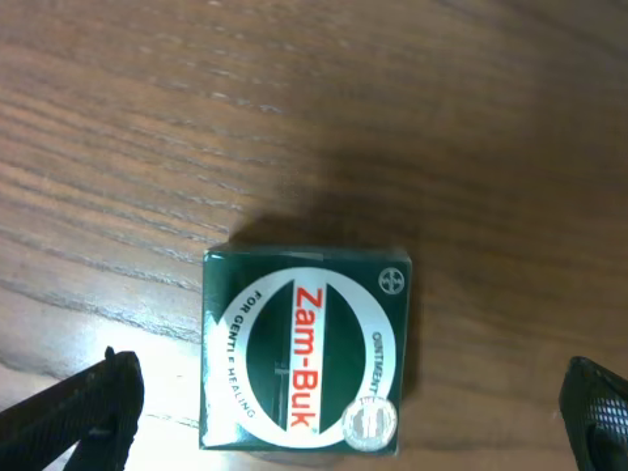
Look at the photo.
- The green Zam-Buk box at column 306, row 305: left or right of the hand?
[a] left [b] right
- a
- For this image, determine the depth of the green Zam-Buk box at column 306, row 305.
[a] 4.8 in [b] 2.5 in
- a
